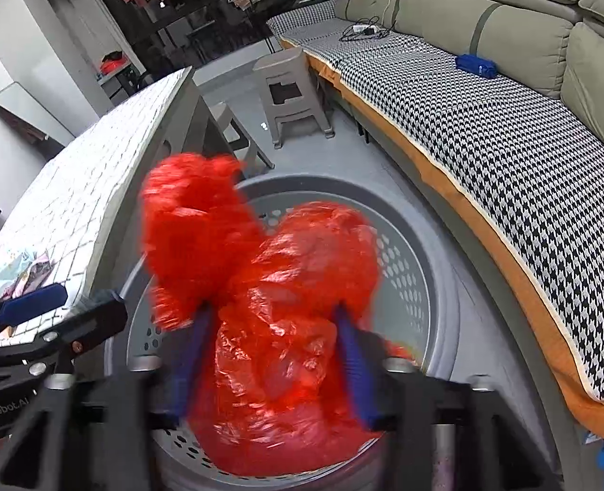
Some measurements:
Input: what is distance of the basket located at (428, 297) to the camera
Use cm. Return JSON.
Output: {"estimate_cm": 16.6}
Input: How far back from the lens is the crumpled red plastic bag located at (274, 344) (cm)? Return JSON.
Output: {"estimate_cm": 10.2}
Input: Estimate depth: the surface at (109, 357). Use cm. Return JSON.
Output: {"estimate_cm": 18.4}
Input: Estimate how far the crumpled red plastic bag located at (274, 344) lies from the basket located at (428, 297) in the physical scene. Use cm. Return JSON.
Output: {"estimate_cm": 10.9}
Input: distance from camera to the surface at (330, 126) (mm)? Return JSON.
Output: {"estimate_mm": 1584}
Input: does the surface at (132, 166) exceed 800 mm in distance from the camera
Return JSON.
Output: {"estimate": false}
